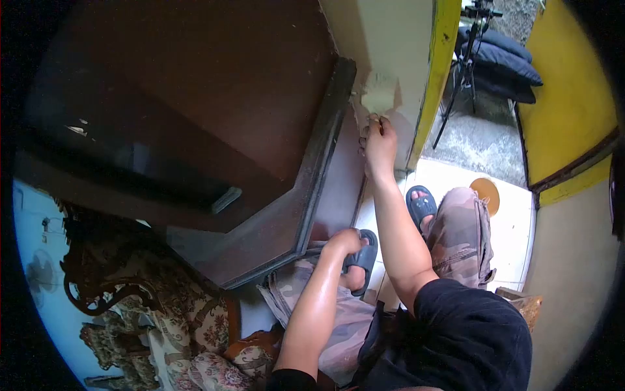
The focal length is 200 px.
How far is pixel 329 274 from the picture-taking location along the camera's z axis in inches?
15.21

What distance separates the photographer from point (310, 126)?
0.297 metres

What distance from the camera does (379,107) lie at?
1.191ft

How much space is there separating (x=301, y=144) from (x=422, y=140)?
1.566ft

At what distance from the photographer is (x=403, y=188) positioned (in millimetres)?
889

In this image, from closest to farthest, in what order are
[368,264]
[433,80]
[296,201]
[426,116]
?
1. [296,201]
2. [433,80]
3. [426,116]
4. [368,264]

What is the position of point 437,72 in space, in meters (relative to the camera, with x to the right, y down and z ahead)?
(0.232, -0.232, 0.293)

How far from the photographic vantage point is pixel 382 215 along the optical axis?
1.181 feet

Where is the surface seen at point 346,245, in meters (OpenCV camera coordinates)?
(0.057, 0.121, 0.425)

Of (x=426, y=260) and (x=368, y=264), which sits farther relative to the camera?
(x=368, y=264)

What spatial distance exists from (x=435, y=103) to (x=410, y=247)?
33.6 cm

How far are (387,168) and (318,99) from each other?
168 millimetres

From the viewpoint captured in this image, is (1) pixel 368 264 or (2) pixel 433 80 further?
(1) pixel 368 264

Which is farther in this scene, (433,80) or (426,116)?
(426,116)

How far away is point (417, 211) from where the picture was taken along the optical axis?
0.772 m

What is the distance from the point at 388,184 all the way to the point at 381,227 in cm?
8.8

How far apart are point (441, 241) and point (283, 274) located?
0.356 m

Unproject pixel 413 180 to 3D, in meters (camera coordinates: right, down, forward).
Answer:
(0.444, -0.046, 0.875)

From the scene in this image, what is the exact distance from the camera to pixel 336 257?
1.319ft

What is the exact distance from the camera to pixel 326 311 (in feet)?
1.156

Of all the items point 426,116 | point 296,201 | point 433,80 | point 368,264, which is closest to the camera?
point 296,201

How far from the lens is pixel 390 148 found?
33.6 centimetres

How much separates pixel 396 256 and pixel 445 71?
0.383 meters
